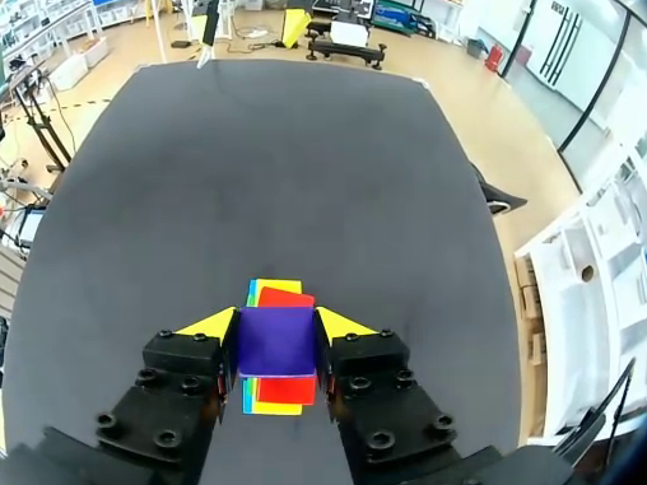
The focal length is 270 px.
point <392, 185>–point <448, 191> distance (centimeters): 10
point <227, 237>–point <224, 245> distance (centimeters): 1
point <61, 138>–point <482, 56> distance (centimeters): 557
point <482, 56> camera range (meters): 3.08
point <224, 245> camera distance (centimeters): 27
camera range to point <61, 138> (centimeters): 120
